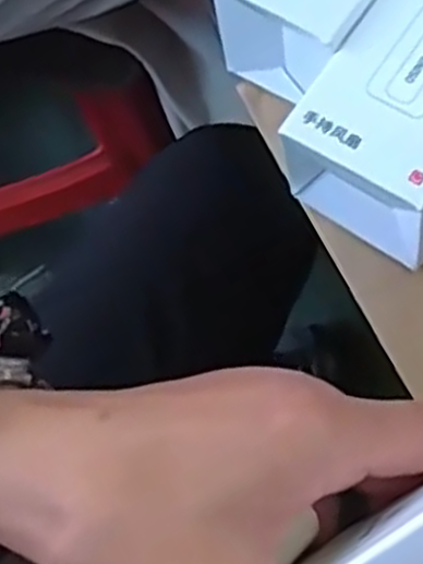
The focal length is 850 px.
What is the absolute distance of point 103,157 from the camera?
41.17 inches

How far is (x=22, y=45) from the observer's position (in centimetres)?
75.1

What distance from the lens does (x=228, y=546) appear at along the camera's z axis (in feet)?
0.748

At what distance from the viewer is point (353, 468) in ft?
0.791

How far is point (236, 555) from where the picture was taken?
22.8cm

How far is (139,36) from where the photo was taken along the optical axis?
2.509 ft

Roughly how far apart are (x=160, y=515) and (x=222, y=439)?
26 millimetres

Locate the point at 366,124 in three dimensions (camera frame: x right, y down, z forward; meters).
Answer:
(0.059, -0.059, 0.313)

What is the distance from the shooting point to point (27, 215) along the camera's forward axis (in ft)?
3.570

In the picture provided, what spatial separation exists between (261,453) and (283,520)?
19mm

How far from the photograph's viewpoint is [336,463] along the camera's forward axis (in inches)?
9.36

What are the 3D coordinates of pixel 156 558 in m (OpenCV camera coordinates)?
(-0.014, 0.070, 0.226)

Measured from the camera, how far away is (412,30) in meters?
0.324

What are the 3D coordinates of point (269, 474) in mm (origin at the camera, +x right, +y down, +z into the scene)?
(16, 52, 233)
